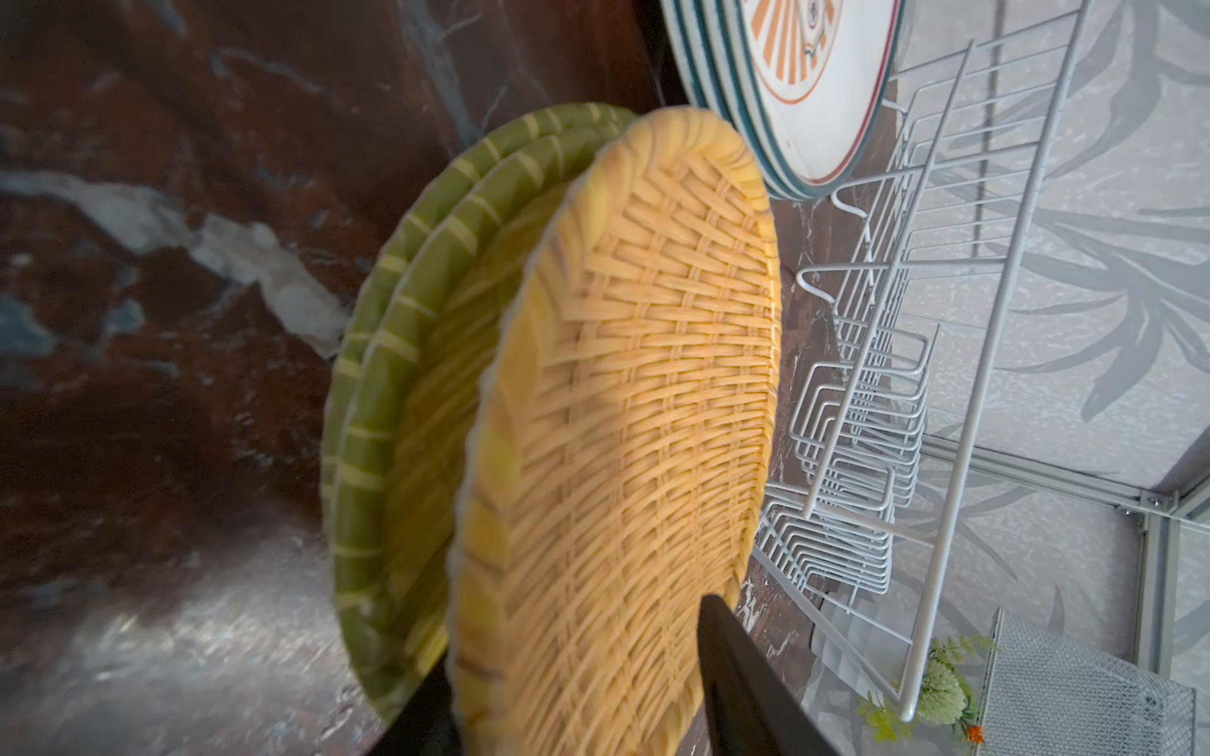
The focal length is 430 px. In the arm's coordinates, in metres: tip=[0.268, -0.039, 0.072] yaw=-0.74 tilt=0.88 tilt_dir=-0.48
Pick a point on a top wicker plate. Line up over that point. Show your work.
Top wicker plate: pixel (622, 407)
Going straight down, the gripper lands at: (458, 513)
Error right in the image ≈ 0.029 m
Error up in the image ≈ 0.036 m
Image right, in the arm's axes = (cos(yaw), sin(yaw)) = (cos(-0.74), sin(-0.74)) = (0.738, -0.674)
Image up, in the arm's axes = (-sin(yaw), cos(yaw)) = (0.674, 0.738)
Move = error right × image right + error up × image up = 0.029 × (0.738, -0.674) + 0.036 × (0.674, 0.738) = (0.046, 0.007) m
Goal = tip + move = (0.268, -0.039) + (0.046, 0.007) = (0.314, -0.032) m
Length of the move = √(0.046² + 0.007²) = 0.047 m
Lined up already (within 0.02 m)? 0.047 ≥ 0.02, so no
